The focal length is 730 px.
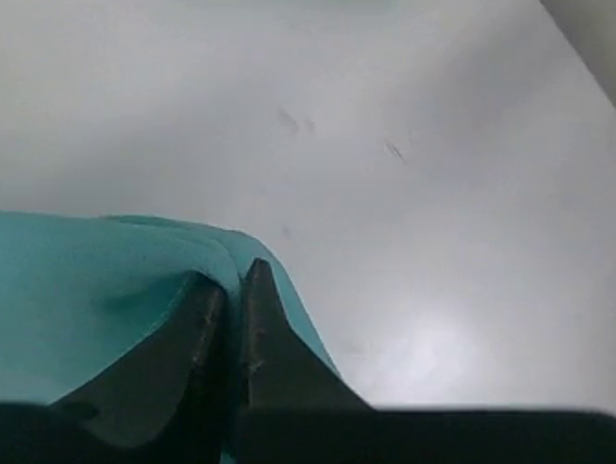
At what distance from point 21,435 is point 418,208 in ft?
1.830

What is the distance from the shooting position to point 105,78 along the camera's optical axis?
486 millimetres

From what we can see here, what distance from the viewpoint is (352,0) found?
583 mm

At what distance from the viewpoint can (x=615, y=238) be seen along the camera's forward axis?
0.668m

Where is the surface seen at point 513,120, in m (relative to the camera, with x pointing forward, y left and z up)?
(0.638, -0.180, 0.098)

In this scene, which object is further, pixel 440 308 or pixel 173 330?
pixel 440 308

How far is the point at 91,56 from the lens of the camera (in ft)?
1.587

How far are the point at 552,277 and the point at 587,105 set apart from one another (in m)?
0.171

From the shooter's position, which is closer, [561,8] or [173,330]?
[173,330]

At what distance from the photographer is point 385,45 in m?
0.590

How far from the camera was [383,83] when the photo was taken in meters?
0.584

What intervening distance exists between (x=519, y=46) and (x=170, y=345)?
623 mm

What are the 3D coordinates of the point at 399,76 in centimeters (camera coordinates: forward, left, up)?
(59.2, -7.5, 12.8)

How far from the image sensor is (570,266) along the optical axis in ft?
2.100

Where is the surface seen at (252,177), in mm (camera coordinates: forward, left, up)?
(523, 40, 40)

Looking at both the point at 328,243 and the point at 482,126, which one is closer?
the point at 328,243

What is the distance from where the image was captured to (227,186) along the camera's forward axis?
0.514 m

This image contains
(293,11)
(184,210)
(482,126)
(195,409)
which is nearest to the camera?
(195,409)

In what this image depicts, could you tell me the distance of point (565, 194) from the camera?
651 mm

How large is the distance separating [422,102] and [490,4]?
0.129 meters

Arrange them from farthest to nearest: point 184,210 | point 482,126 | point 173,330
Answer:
1. point 482,126
2. point 184,210
3. point 173,330

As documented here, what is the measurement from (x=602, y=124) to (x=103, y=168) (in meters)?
0.464

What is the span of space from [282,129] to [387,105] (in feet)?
0.318
